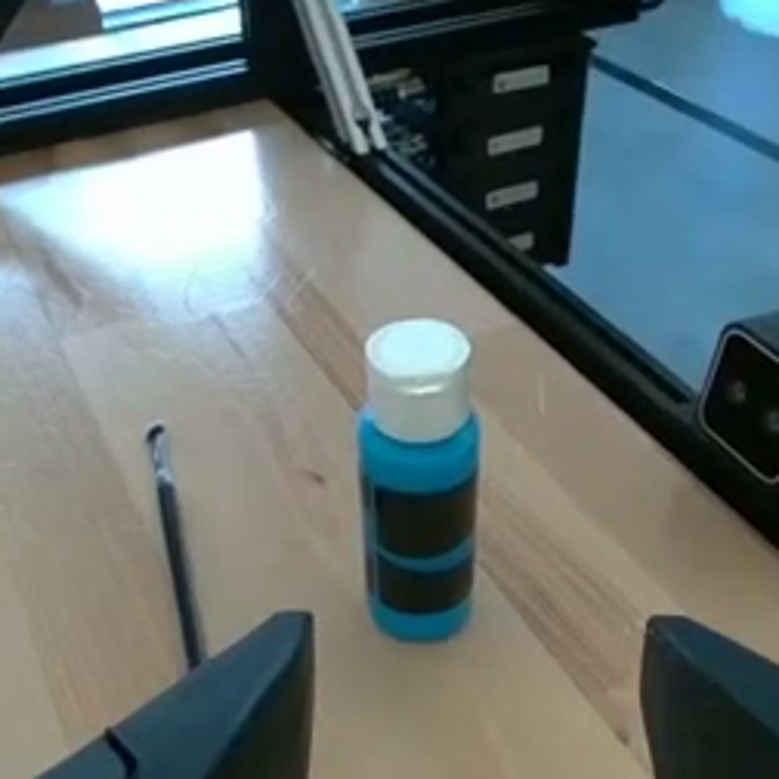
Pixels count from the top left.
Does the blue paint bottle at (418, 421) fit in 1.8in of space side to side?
yes
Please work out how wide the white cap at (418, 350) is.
1in
